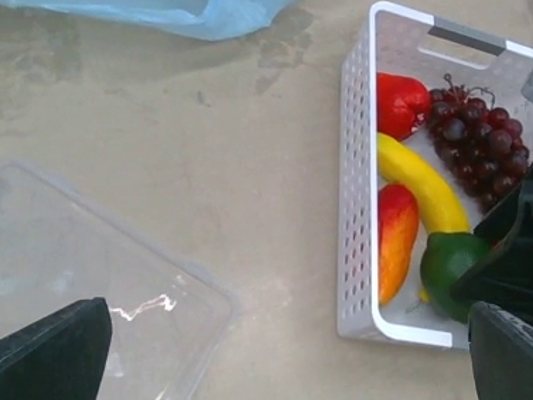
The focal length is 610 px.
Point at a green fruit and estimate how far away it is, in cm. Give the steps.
Location: (457, 249)
Edge pixels: (437, 310), (463, 233)
Size in the image = √((463 − 437)² + (310 − 233)²) = 81 px
True size ≈ 6.6 cm
Depth = focal length × true size / size in the image = 610 × 6.6 / 81 = 49.7 cm
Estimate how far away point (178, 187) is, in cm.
48.8
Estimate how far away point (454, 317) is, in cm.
48.5
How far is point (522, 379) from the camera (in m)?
0.110
